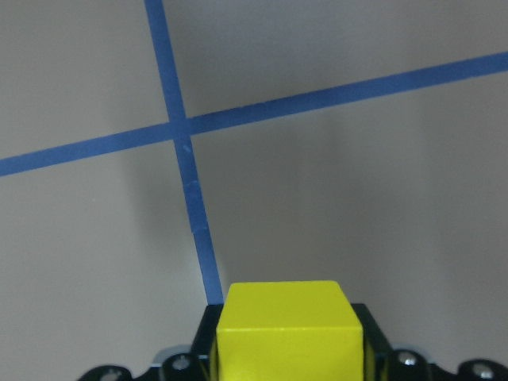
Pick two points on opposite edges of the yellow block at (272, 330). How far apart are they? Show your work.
Actual size ≈ 5.1 cm
Edges: (217, 330), (362, 330)
Apparent size = 362 − 217 = 145 px
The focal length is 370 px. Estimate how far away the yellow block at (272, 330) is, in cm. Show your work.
Distance = focal length × actual size ÷ apparent size = 370 × 5.1 ÷ 145 = 13.0 cm
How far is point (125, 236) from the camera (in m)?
0.213
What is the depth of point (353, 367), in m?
0.130
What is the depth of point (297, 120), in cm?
20.8
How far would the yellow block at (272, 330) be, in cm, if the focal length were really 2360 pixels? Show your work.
Distance = focal length × actual size ÷ apparent size = 2360 × 5.1 ÷ 145 = 83.0 cm
